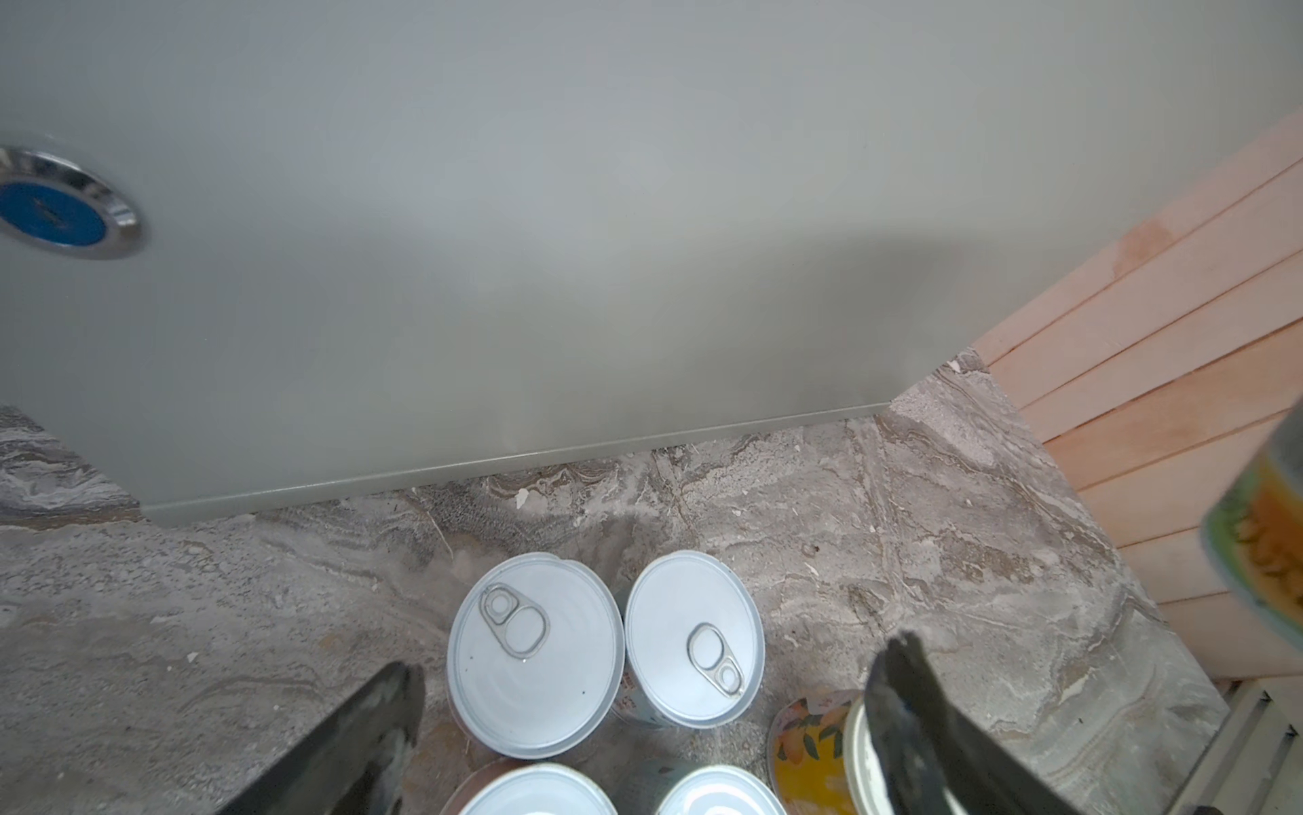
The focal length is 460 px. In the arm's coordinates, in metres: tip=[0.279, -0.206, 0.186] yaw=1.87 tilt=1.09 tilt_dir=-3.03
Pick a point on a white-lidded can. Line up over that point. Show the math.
White-lidded can: pixel (536, 638)
Going straight down, the gripper lands at: (536, 719)
Error right in the image ~ -0.004 m
Error up in the image ~ 0.028 m
Image right, in the arm's axes = (cos(yaw), sin(yaw)) = (cos(1.87), sin(1.87)) = (-0.295, 0.956)
Image up, in the arm's axes = (-sin(yaw), cos(yaw)) = (-0.956, -0.295)
Move = error right * image right + error up * image up = -0.004 * (-0.295, 0.956) + 0.028 * (-0.956, -0.295) = (-0.026, -0.012) m
Goal = tip + move = (0.279, -0.206) + (-0.026, -0.012) = (0.253, -0.218) m
Distance to move = sqrt((-0.026)**2 + (-0.012)**2) = 0.029 m
Lined up before the move (within 0.02 m)? 0.029 >= 0.02, so no
